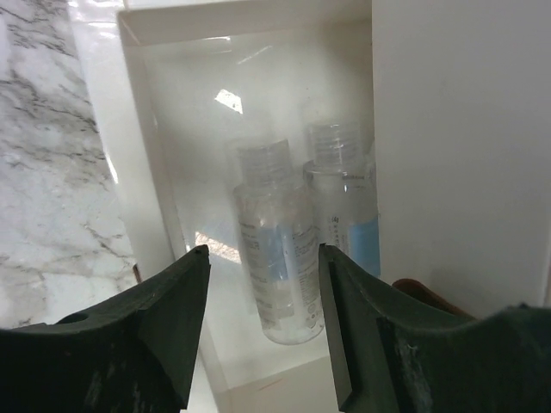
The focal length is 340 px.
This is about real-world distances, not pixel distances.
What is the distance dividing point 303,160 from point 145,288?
0.440ft

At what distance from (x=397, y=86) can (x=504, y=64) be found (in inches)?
1.68

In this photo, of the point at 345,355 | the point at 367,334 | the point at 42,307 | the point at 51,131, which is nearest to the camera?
the point at 367,334

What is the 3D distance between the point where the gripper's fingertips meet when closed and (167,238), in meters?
0.04

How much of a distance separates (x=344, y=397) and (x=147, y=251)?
0.09m

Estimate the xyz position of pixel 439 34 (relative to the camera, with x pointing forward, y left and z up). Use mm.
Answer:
(95, -46, 50)

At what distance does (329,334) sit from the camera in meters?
0.12

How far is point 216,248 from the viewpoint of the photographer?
0.716 ft

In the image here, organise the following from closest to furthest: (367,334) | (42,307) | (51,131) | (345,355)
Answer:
(367,334)
(345,355)
(51,131)
(42,307)

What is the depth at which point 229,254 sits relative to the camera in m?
0.22

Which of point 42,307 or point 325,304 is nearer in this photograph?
point 325,304

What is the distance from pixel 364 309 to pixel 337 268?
0.03 m

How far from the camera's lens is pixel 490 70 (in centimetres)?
8.2

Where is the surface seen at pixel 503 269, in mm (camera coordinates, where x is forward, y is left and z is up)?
(90, -61, -16)

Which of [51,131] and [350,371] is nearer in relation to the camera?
[350,371]

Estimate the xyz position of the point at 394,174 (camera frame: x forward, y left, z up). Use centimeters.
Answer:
(13.1, -4.5, 1.3)

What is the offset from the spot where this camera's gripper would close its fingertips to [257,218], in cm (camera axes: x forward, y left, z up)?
(2.7, 0.5, 1.5)

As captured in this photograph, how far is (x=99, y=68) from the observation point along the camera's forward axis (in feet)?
0.35

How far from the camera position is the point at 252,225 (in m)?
0.18

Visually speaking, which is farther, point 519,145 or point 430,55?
point 430,55

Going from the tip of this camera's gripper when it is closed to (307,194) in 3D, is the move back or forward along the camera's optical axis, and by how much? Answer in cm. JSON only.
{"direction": "forward", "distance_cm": 4.7}

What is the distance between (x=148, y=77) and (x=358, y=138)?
117 mm

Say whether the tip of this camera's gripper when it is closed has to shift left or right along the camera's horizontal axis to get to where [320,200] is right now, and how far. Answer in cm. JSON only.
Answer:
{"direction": "right", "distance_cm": 3.1}

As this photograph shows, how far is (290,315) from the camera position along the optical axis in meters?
0.19

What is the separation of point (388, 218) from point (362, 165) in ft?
0.16

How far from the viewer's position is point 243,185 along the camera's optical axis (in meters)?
0.20

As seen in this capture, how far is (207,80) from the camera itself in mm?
186
